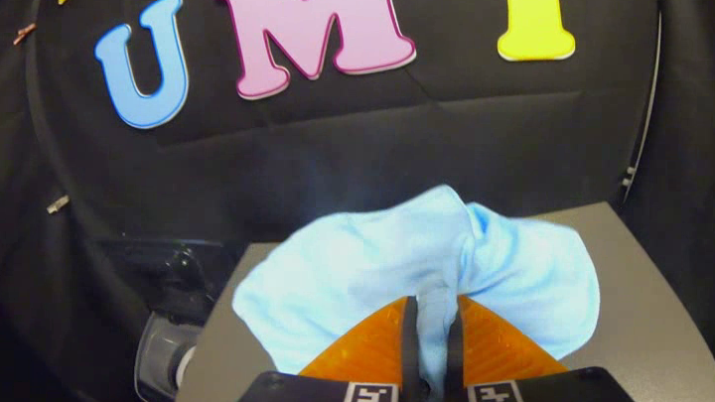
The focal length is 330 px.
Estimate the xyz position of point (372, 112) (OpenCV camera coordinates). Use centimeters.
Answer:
(2.5, -18.8, 58.9)

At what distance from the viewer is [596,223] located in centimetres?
23.0

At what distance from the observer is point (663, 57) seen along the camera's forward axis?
388mm

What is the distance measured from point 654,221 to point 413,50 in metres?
0.754

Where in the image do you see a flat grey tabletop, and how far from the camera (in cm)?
(645, 331), 13.9 cm

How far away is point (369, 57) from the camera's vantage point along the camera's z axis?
0.530m

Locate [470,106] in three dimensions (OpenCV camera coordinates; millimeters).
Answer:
(207, -202, 557)

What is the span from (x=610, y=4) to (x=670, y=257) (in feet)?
2.354

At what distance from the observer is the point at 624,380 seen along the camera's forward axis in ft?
0.398

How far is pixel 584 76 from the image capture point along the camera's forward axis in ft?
1.583

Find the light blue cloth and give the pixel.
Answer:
(387, 266)

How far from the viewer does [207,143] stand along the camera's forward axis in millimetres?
666

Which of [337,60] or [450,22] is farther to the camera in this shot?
[337,60]

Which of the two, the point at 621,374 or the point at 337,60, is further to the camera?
the point at 337,60

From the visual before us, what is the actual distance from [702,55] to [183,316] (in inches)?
42.78

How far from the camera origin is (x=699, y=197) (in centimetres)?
40.5

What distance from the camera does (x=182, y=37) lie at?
21.03 inches

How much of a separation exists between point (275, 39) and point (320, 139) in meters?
0.242

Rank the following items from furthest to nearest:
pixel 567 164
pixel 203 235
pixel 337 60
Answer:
1. pixel 203 235
2. pixel 567 164
3. pixel 337 60
